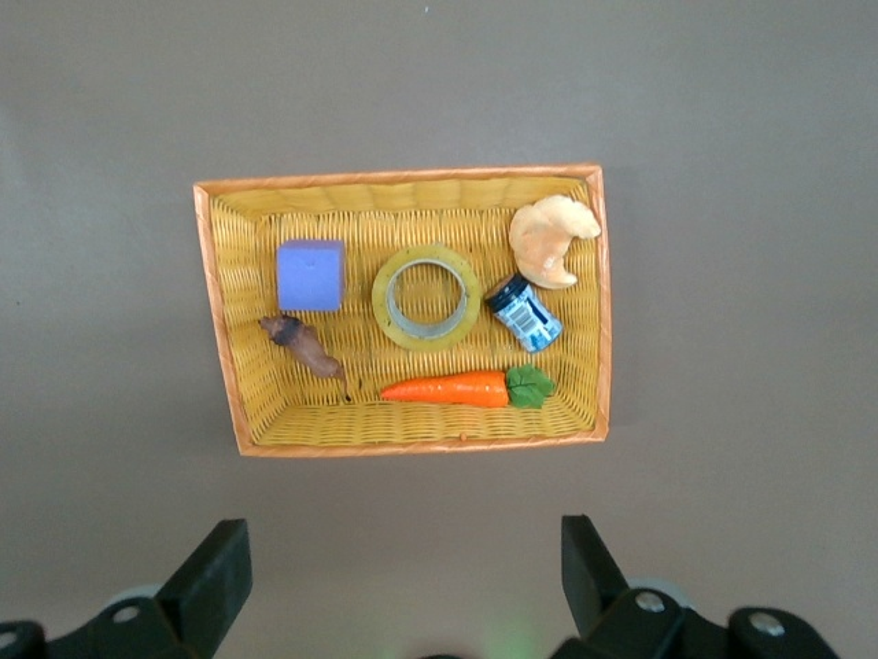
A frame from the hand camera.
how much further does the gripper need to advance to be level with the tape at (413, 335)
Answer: 40.2 cm
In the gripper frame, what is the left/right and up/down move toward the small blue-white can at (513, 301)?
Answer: Right by 8.9 cm, up by 4.5 cm
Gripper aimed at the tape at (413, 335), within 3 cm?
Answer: Yes
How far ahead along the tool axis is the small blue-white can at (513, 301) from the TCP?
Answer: 39.9 cm
